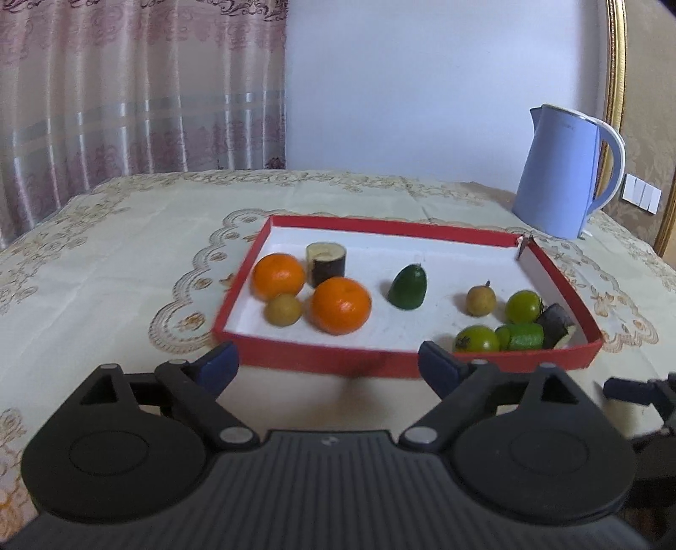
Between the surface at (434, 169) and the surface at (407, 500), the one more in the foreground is the surface at (407, 500).
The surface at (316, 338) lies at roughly 0.237 m from the camera.
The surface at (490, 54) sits 0.802 m from the camera.
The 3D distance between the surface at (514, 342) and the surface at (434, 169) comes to 1.047 m.
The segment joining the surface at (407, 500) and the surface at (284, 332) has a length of 0.205 m.
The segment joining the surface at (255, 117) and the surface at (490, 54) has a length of 0.943 m.
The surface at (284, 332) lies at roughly 0.241 m from the camera.
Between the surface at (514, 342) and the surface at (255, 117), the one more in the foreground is the surface at (514, 342).
